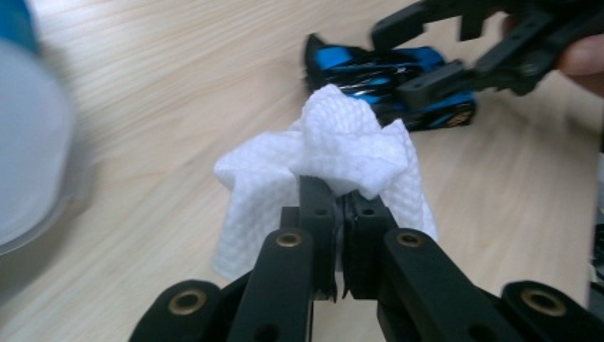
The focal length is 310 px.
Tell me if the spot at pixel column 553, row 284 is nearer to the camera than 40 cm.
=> yes
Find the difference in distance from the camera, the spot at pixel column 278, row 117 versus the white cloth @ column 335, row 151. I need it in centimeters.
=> 11.1 cm
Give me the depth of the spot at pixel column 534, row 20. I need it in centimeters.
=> 17.6 cm
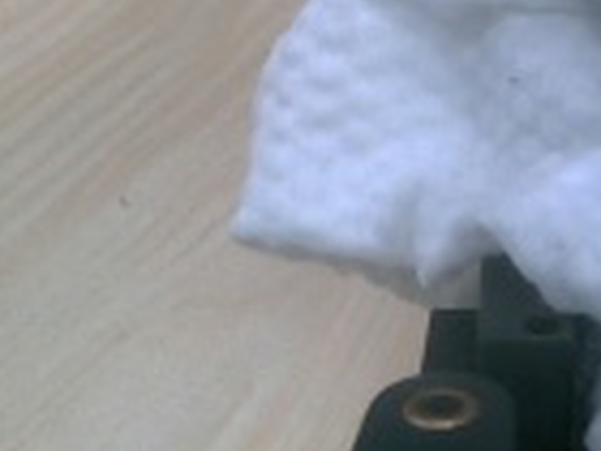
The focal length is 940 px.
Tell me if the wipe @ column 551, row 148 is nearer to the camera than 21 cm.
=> yes
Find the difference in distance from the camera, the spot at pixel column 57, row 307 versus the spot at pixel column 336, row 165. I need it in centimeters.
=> 11.1 cm
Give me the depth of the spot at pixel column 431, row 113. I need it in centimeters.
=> 9.7 cm
